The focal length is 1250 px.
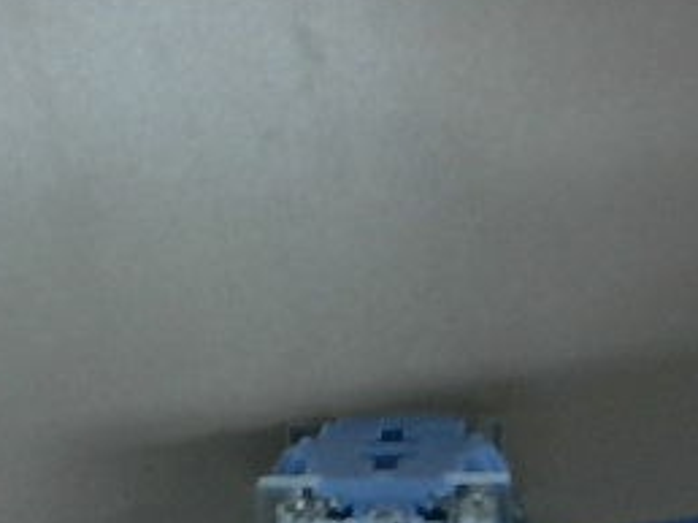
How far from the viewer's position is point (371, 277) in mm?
183

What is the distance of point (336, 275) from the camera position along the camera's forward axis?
0.18 m

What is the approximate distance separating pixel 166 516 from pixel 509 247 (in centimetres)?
6.7

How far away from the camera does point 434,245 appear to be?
18.1 cm

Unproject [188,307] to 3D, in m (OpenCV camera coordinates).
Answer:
(-0.024, 0.007, 0.186)

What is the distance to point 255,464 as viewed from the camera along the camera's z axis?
19.1 centimetres

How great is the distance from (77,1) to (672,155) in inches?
3.43

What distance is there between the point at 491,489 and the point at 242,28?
0.236ft

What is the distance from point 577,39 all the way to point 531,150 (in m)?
0.02

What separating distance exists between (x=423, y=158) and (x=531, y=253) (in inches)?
0.82

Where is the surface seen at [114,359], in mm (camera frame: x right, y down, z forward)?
(-35, 15, 189)

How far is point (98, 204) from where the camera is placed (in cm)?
18.4

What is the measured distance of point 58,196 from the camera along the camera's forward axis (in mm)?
185

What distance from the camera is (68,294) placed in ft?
0.61

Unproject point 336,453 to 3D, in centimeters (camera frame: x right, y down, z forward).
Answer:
(-0.2, 2.6, 17.1)

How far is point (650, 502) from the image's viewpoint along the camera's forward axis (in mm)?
187

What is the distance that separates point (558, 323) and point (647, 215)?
0.066ft

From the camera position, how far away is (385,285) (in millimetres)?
183
